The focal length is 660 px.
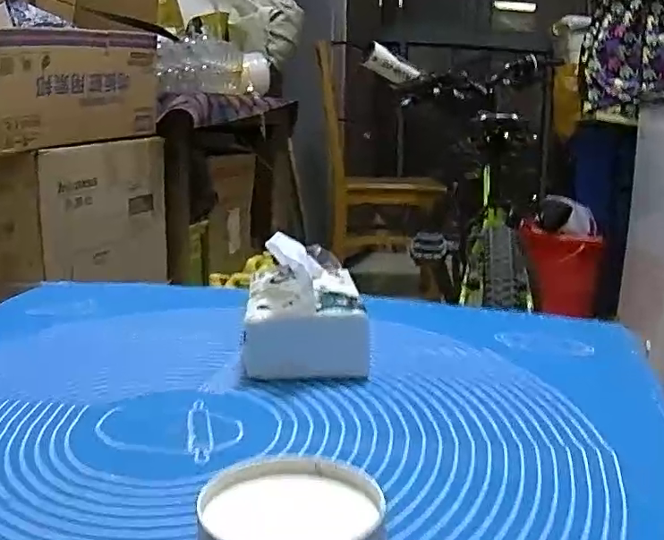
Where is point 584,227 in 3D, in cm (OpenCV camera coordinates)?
(86.0, -17.9, 220.5)

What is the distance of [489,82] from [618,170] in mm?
781

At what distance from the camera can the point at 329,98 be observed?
2.137m

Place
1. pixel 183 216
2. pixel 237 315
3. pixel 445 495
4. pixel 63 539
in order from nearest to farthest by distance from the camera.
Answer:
pixel 63 539, pixel 445 495, pixel 237 315, pixel 183 216

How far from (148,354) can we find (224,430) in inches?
6.27

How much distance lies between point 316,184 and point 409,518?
216.9cm

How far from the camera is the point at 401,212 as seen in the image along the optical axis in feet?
8.346

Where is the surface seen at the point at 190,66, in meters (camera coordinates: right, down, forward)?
(-0.327, -0.495, 1.525)

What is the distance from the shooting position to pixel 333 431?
0.399 m

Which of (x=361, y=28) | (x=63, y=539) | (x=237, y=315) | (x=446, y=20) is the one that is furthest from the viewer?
(x=446, y=20)

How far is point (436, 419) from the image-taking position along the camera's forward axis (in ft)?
1.370

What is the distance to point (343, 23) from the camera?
2.522m

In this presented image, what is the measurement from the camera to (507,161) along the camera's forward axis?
1201 mm

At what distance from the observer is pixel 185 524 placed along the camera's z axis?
0.296m

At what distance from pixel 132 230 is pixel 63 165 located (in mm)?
256

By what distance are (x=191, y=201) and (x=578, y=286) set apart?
1.286 metres

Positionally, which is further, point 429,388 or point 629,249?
point 629,249

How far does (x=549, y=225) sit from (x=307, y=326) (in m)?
1.937

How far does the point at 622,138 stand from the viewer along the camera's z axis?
2.069 m

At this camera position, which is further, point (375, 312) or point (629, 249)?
point (629, 249)

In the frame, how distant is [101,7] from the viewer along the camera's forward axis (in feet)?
4.657

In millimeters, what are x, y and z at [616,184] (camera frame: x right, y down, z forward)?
(948, -328, 2133)

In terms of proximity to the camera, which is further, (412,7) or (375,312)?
(412,7)
